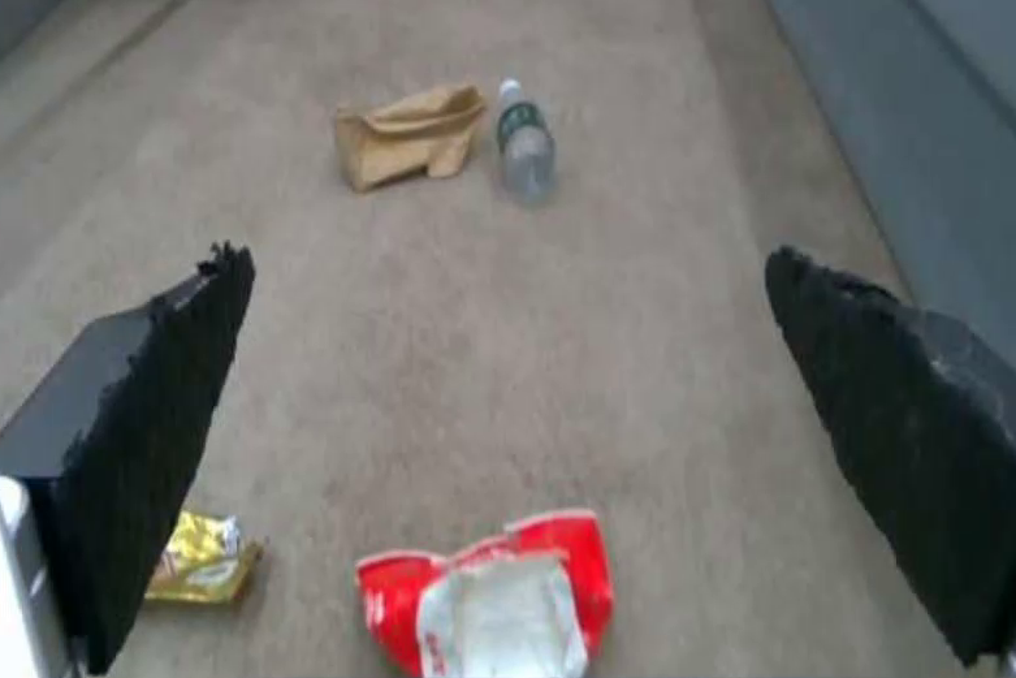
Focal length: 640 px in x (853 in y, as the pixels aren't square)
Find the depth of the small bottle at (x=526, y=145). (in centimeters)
I'd estimate 70.5 centimeters.

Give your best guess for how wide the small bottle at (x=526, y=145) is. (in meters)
Best guess: 0.061 meters.

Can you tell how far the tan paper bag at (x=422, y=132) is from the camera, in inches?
Close to 30.2 inches.

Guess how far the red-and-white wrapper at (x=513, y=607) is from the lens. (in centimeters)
I'd estimate 37.0 centimeters.

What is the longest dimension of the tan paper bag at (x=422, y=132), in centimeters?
I make the tan paper bag at (x=422, y=132) about 17.0 centimeters.

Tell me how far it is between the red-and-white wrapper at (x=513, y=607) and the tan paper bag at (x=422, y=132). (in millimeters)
~489 millimeters

